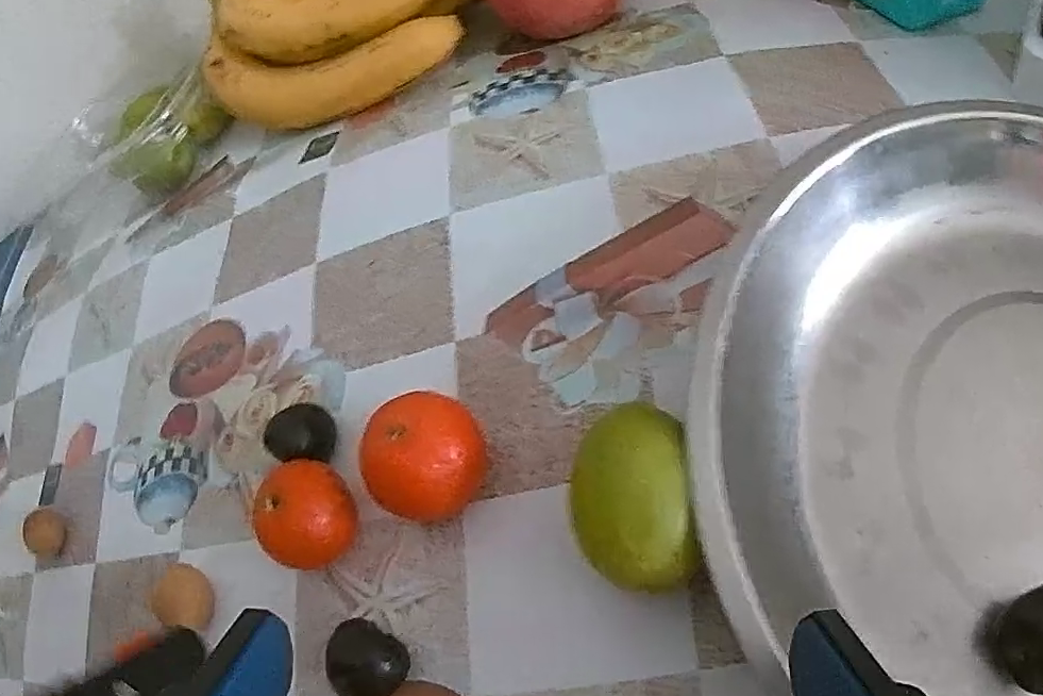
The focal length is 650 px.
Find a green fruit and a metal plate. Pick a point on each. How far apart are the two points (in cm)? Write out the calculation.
Green fruit: at (631, 500), depth ≈ 15.7 cm
Metal plate: at (966, 322), depth ≈ 17.7 cm
Offset across the image ≈ 12.8 cm
Depth offset = 17.7 - 15.7 = 2.0 cm
Distance = sqrt(offset across the image^2 + depth offset^2) = sqrt(12.8^2 + 2.0^2) = 13.0 cm
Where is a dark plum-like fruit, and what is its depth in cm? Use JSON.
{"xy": [365, 659], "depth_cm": 18.1}
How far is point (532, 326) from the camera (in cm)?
22.7
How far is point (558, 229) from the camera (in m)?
0.24
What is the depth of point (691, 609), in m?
0.17
